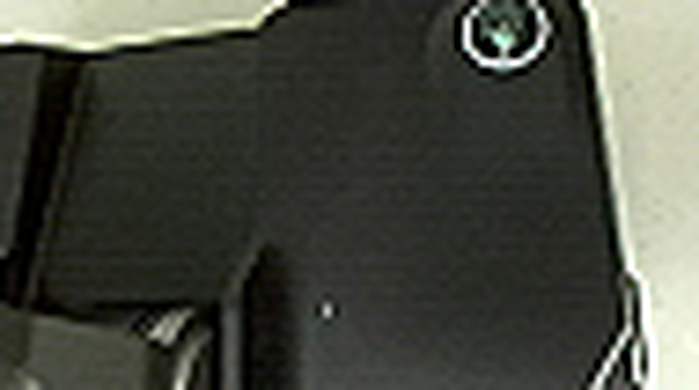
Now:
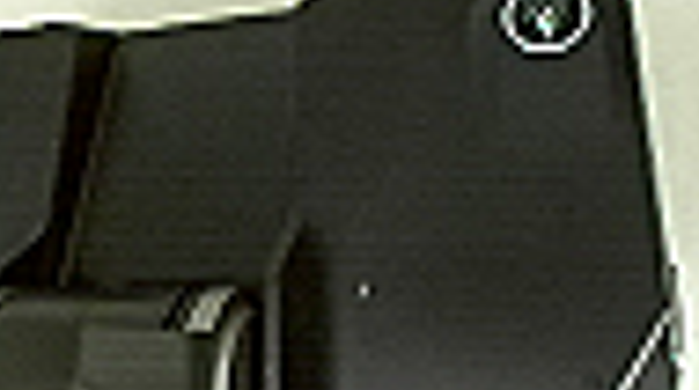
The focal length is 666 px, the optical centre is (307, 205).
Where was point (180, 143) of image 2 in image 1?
[145, 162]
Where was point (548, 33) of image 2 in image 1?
[504, 48]
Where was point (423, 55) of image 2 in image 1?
[384, 73]
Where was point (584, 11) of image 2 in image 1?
[540, 26]
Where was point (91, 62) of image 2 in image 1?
[55, 83]
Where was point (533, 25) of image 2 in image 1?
[489, 41]
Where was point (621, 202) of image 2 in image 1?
[581, 218]
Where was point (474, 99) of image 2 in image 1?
[435, 117]
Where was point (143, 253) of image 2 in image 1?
[108, 275]
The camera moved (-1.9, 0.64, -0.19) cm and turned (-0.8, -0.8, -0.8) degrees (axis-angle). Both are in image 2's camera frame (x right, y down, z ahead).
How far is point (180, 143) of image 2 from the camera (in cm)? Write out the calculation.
Same point in image 1: (145, 162)
Lens distortion: small
Corrected for the turn = (145, 162) rotated by (0.8, 0.8, 0.8) degrees = (155, 151)
Disparity in x = 155 - 180 = -25 px
Pixels from centre = 155 - 307 = -152 px
Depth = (focal length · move right - pixels from centre · move ahead) / disparity = (666 · (-1.9) - (-152) · (-0.19)) / (-25) = (-1265.4 - 28.88) / (-25) = -1294.28 / (-25) = 51.8 cm
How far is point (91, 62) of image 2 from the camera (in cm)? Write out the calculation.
Same point in image 1: (55, 83)
Lens distortion: small
Corrected for the turn = (55, 83) rotated by (0.8, 0.8, 0.8) degrees = (67, 71)
Disparity in x = 67 - 91 = -24 px
Pixels from centre = 67 - 307 = -240 px
Depth = (focal length · move right - pixels from centre · move ahead) / disparity = (666 · (-1.9) - (-240) · (-0.19)) / (-24) = (-1265.4 - 45.6) / (-24) = -1311 / (-24) = 54.6 cm
